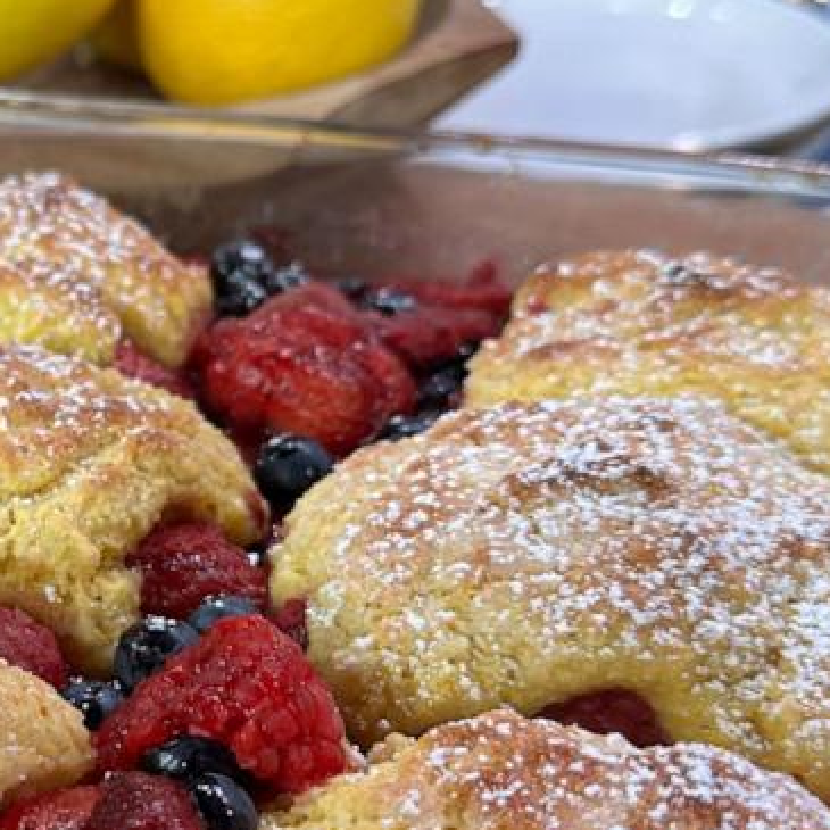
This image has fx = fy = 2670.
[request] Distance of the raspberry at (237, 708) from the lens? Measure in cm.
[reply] 38.5 centimetres.
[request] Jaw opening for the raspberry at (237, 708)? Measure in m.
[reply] 0.022 metres.
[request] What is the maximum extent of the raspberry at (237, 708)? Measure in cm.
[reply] 3.1 centimetres.
